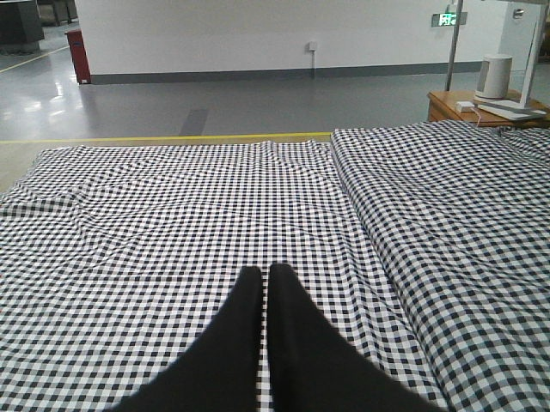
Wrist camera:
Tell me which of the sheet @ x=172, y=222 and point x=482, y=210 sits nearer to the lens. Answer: Point x=482, y=210
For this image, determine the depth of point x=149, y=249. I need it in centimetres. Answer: 92.6cm
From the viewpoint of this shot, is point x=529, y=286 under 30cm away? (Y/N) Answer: N
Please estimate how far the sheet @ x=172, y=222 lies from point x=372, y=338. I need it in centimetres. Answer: 55.1cm
